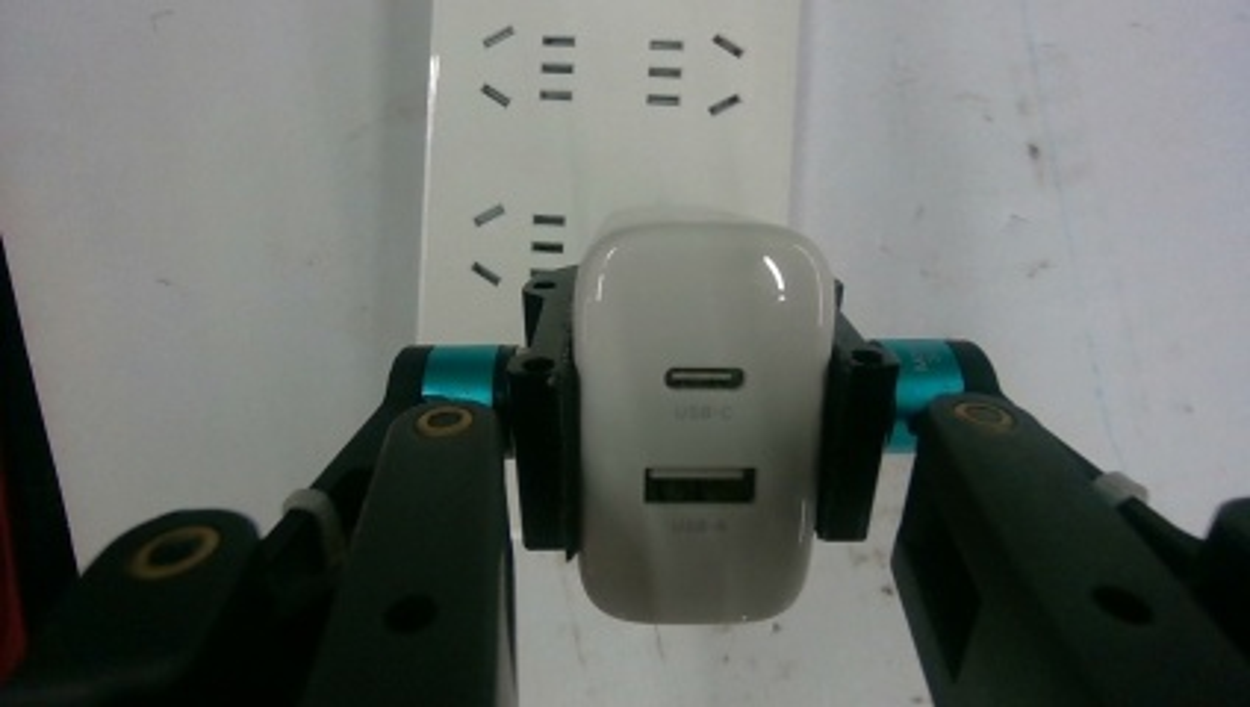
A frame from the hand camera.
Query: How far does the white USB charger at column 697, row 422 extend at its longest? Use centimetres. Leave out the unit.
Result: 5.9
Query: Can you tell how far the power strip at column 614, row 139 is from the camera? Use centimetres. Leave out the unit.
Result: 15.0
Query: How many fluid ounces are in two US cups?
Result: There are 16 US fluid ounces in two US cups.
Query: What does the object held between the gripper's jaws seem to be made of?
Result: Glossy plastic
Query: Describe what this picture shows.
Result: A black gripper with teal parts holds a white charger with USB-C and USB-A ports, with a white power strip behind it.
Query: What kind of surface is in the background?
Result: A white, slightly scuffed surface
